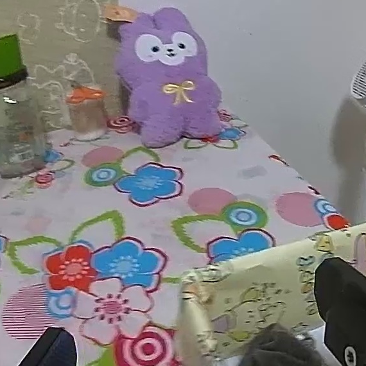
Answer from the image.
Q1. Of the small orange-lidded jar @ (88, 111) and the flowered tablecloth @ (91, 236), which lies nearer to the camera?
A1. Closer: the flowered tablecloth

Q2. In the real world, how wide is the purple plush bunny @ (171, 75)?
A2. That'd be about 4.8 inches.

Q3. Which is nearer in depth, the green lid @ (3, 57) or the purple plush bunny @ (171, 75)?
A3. The nearer one is the green lid.

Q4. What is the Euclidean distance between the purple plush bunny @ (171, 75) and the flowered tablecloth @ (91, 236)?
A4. About 10.2 inches, straight-line.

